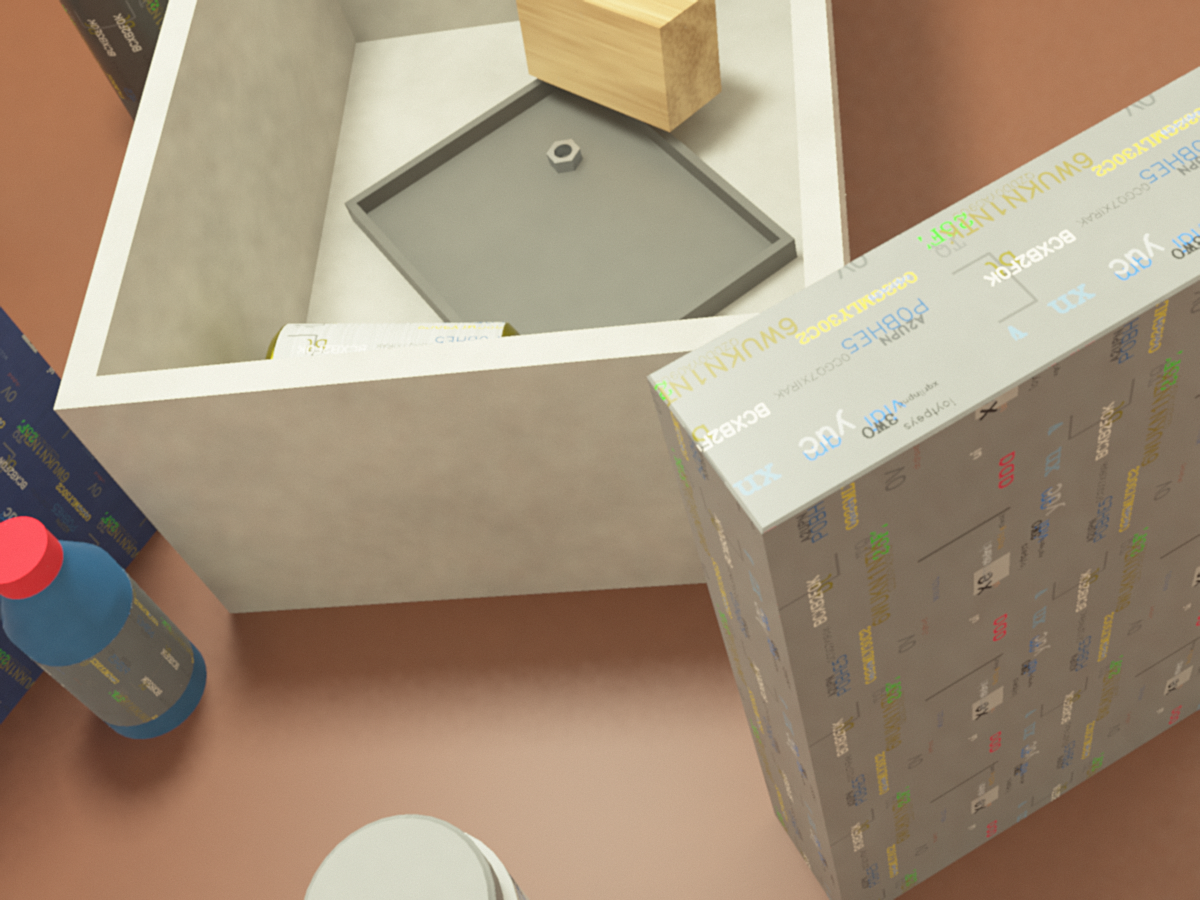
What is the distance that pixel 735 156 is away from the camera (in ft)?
2.66

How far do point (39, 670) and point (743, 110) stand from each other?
46.2cm

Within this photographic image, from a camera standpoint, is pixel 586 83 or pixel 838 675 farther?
pixel 586 83

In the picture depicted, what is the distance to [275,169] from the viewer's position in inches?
30.73

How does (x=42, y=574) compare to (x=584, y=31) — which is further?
(x=584, y=31)

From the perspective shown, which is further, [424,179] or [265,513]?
[424,179]

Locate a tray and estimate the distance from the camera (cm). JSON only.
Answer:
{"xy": [568, 228], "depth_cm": 80.2}

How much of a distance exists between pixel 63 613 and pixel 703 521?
0.32 m

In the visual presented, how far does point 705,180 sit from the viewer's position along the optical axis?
31.24 inches

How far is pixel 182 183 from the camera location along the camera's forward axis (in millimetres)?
672

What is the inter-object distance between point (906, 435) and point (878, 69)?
1.759ft

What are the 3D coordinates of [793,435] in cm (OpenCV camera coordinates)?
(4.4, -0.3, 34.7)

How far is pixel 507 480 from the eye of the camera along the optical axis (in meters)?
0.61

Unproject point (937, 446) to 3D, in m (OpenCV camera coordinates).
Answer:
(0.077, -0.001, 0.345)

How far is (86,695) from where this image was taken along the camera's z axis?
2.134ft

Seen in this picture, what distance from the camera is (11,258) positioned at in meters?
0.88

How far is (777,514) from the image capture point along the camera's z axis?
1.103ft

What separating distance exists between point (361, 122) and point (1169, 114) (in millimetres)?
589
